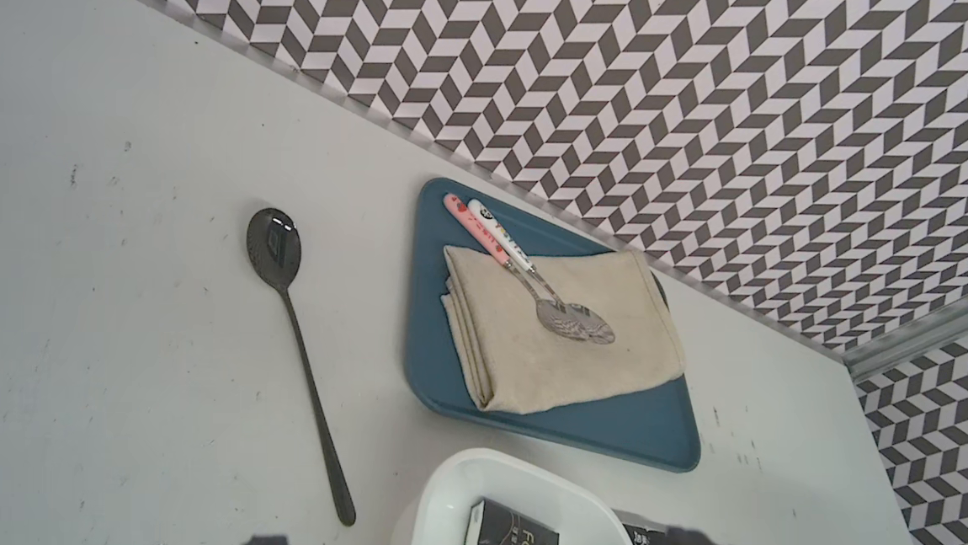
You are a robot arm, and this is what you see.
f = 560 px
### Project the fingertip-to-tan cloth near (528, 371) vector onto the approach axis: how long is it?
0.299 m.

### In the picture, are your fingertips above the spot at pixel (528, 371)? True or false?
False.

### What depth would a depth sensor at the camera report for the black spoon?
0.420 m.

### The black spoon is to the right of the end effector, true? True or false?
False.

